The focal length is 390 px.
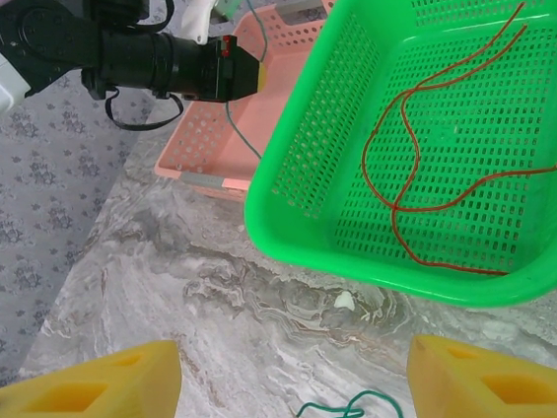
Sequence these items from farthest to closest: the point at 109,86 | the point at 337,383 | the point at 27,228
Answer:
the point at 27,228 > the point at 109,86 > the point at 337,383

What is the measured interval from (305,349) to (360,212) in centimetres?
14.8

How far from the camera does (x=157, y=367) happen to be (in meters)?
0.08

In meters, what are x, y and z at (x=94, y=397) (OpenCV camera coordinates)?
(-0.035, 0.035, 0.072)

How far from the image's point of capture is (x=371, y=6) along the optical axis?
1.482 ft

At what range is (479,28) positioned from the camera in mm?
428

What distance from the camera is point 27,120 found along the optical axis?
2.240 ft

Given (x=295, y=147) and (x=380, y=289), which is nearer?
(x=380, y=289)

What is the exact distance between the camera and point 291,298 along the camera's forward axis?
405mm

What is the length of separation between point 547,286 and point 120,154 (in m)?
0.80

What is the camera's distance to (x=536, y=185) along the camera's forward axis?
0.32 m

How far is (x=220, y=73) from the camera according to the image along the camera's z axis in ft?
1.30

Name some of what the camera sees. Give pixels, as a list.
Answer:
- dark teal cable [347, 411]

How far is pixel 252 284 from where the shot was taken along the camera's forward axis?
1.446ft

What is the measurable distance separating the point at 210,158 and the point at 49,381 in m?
0.52

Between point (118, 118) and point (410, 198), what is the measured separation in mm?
672

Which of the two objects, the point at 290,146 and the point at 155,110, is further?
the point at 155,110

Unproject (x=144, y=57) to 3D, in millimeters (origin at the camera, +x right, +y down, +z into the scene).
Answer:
(-127, -143, 366)
